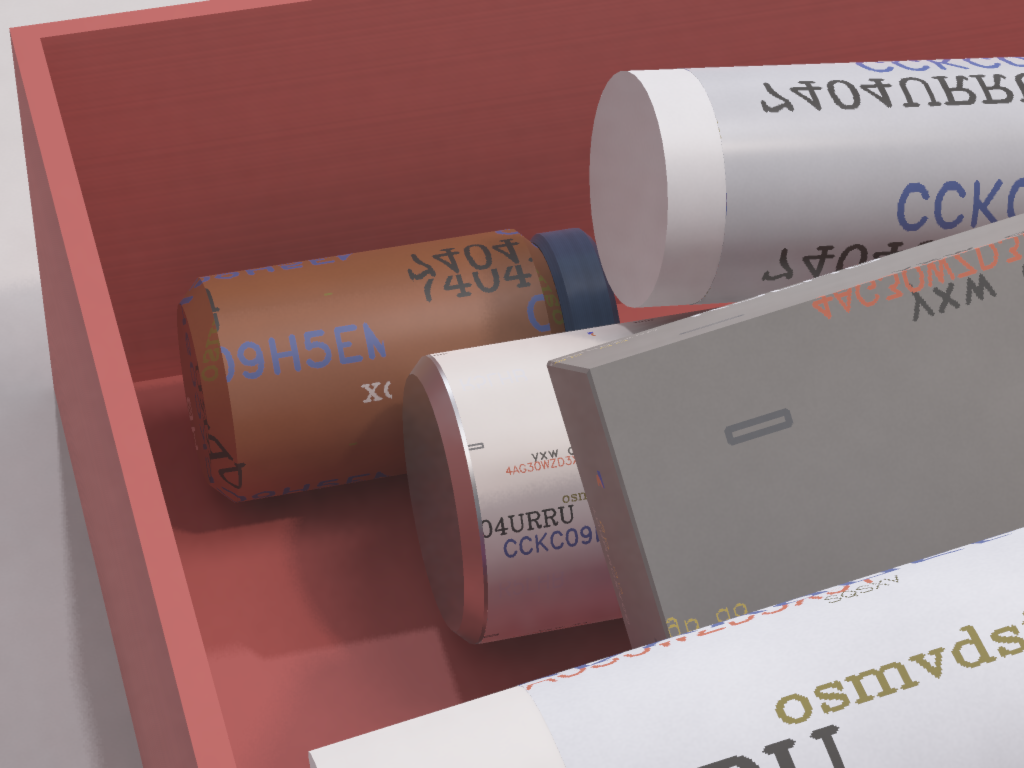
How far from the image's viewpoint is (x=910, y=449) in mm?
631

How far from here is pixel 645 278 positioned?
2.472 feet

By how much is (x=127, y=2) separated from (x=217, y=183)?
0.22 meters

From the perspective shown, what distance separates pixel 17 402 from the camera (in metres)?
0.87

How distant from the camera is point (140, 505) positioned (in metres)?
0.65

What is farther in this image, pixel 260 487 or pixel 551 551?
pixel 260 487

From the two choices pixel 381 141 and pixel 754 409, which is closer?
pixel 754 409

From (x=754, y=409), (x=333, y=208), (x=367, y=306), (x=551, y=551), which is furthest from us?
(x=333, y=208)

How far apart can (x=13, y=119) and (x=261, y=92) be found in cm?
18.6

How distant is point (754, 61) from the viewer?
2.819ft

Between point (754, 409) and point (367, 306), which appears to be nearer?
point (754, 409)

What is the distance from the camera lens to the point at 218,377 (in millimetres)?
790

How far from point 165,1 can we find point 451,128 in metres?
0.23

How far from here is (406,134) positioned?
844 millimetres

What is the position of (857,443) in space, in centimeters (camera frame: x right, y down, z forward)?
(7.1, 1.2, 62.9)

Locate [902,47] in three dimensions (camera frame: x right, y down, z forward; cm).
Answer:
(11.1, -9.6, 87.0)

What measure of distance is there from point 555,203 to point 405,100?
6.0cm

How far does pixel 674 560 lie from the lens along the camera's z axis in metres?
0.63

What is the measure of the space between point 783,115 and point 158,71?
173mm

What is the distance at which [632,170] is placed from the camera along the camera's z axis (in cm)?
75.8

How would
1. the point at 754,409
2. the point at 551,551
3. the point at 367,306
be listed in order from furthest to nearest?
the point at 367,306 > the point at 551,551 > the point at 754,409

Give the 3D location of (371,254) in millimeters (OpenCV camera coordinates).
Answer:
(-38, -35, 818)

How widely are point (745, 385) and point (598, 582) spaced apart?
0.449 feet
